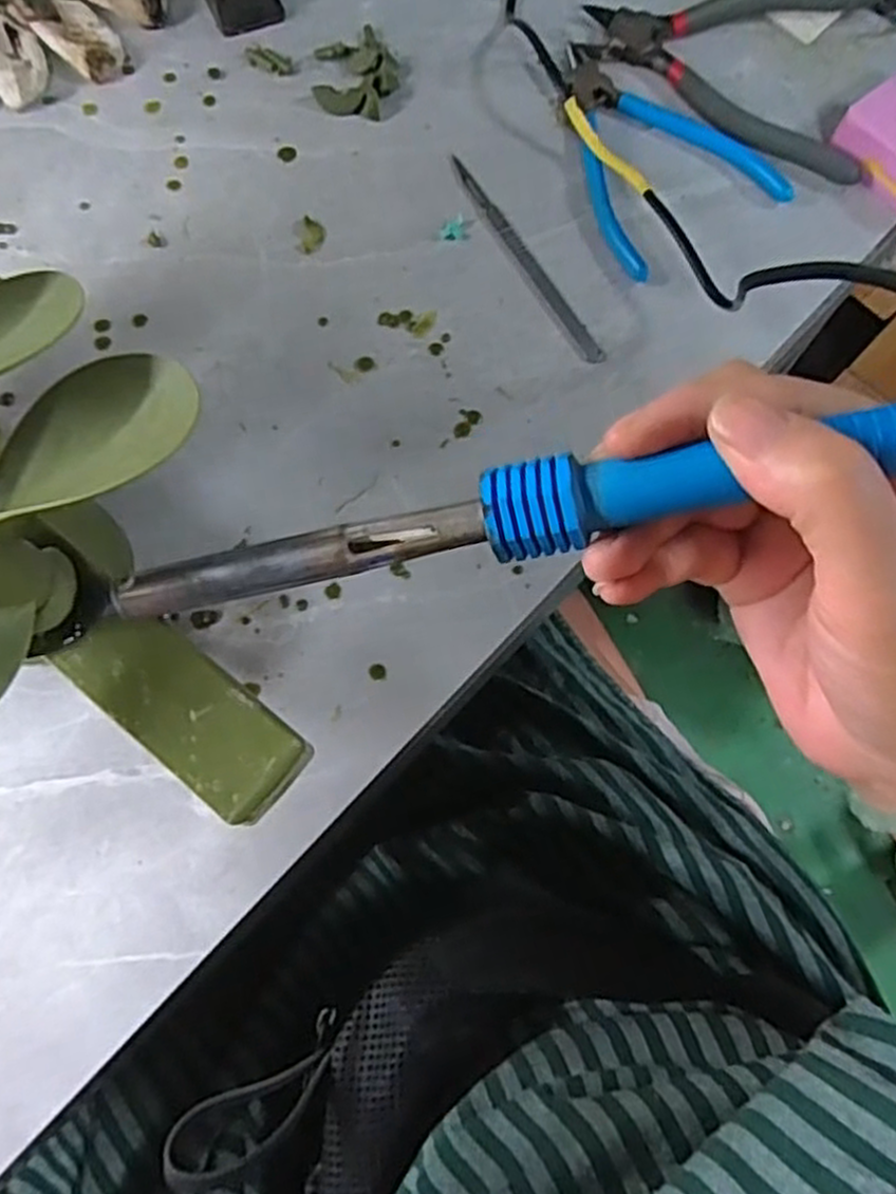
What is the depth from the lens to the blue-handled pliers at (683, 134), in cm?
43.8
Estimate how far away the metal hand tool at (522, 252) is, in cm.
41.7
